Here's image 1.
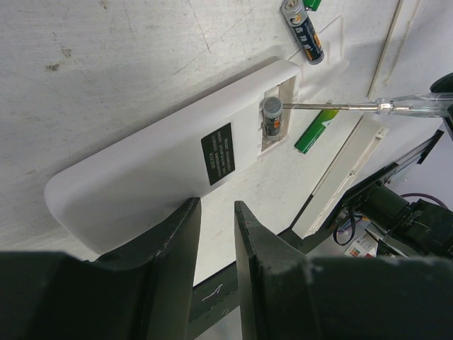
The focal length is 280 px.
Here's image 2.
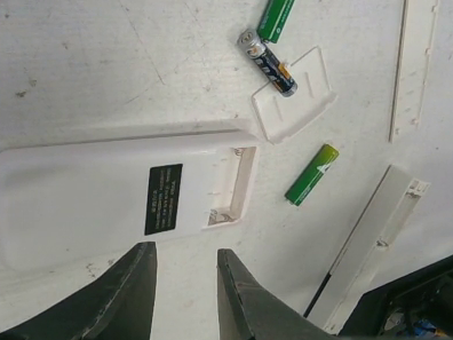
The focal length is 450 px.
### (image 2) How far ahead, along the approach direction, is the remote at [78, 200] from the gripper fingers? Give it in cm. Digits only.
4.0

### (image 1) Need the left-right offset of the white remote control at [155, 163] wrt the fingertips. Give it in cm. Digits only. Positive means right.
-2.3

